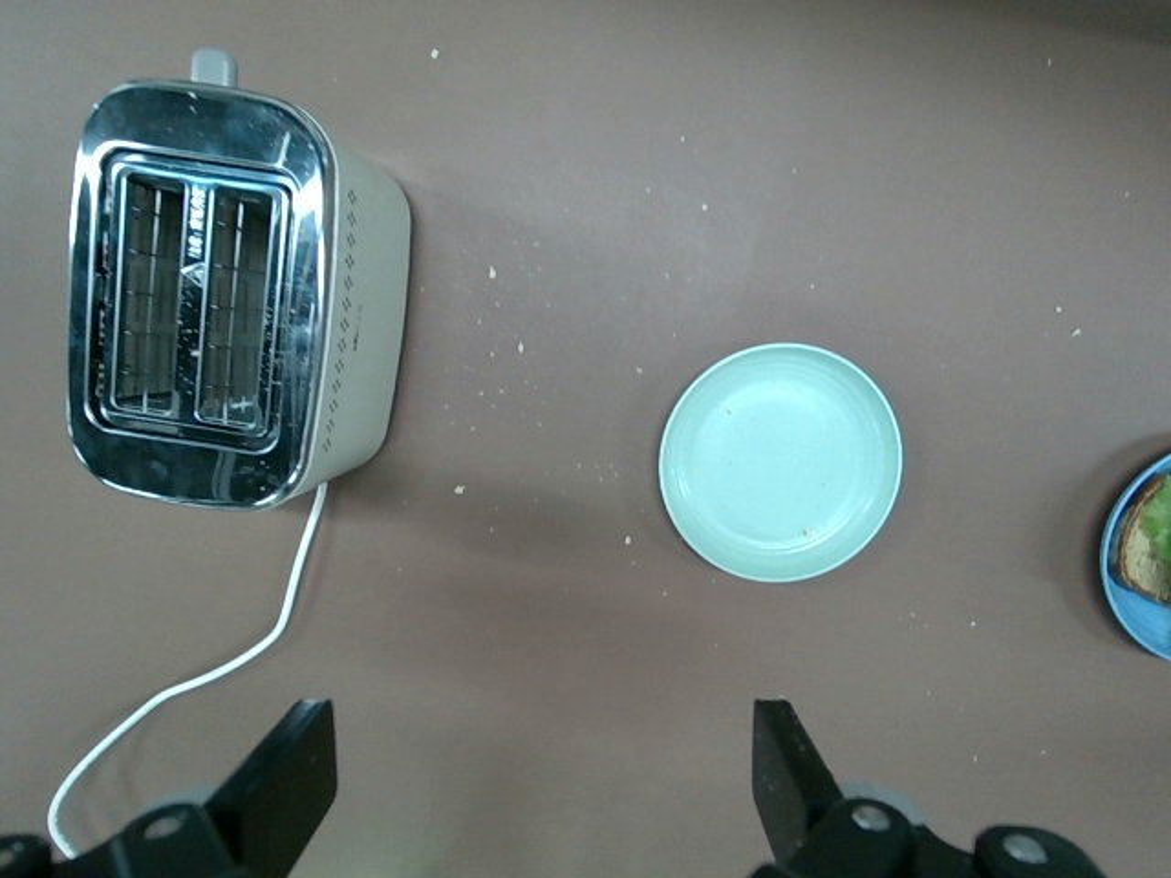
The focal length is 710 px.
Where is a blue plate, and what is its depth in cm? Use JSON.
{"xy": [782, 447], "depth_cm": 59.5}
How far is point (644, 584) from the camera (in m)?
0.621
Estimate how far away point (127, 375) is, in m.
0.423
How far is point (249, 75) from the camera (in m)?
0.567
